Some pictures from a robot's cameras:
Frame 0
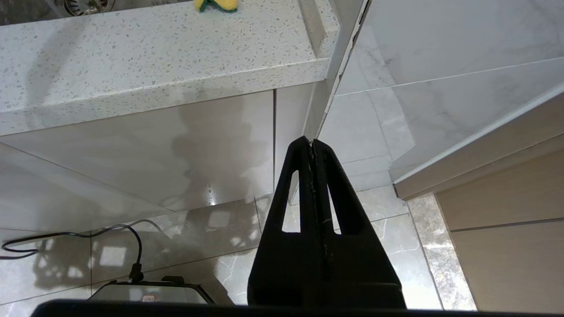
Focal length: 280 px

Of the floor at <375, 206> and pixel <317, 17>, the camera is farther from the floor at <375, 206>.
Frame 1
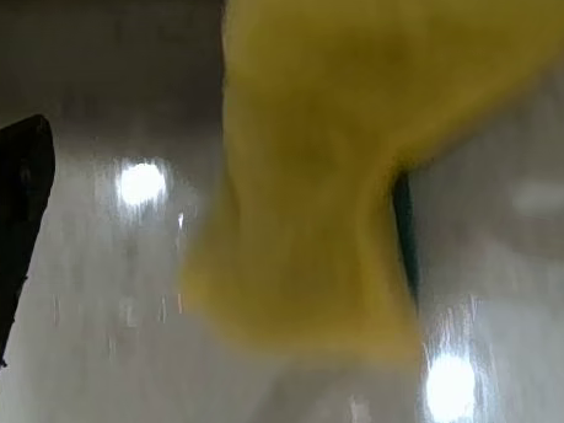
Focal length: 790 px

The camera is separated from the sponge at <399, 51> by 115 millimeters.
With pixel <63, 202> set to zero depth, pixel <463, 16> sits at -42 millimeters.
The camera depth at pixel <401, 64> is 115 millimeters.
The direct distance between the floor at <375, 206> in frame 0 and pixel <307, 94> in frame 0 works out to 856 millimeters.
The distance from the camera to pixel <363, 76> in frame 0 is 320 millimeters.
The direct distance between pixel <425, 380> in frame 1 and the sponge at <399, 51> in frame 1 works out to 70 millimeters.
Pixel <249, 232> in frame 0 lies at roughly 1022 millimeters from the camera.
